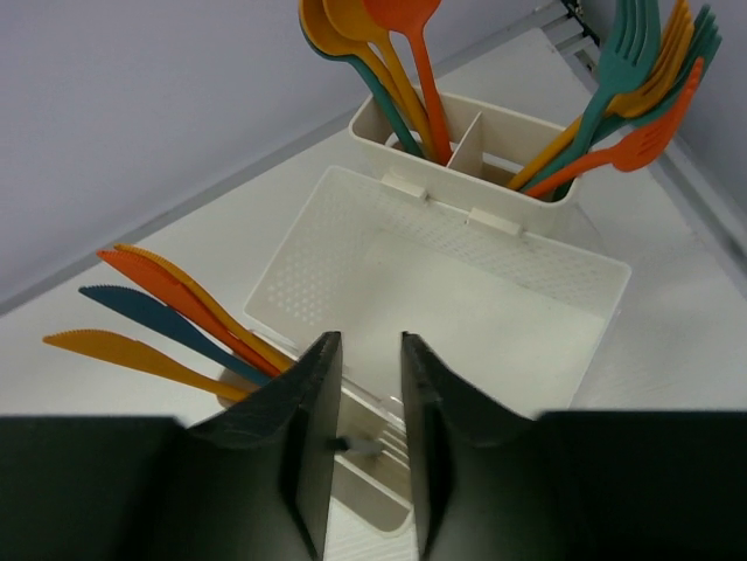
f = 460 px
Out of the thin blue utensil @ 131,303 and the white container @ 507,134, the TCP is closer to the thin blue utensil.
